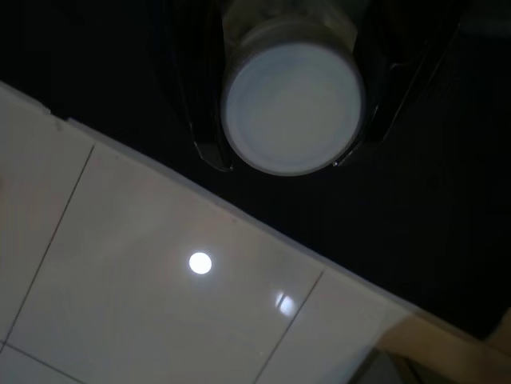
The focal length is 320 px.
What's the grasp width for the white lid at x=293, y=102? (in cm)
3.3 centimetres
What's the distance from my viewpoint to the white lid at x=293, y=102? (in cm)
7.6 centimetres
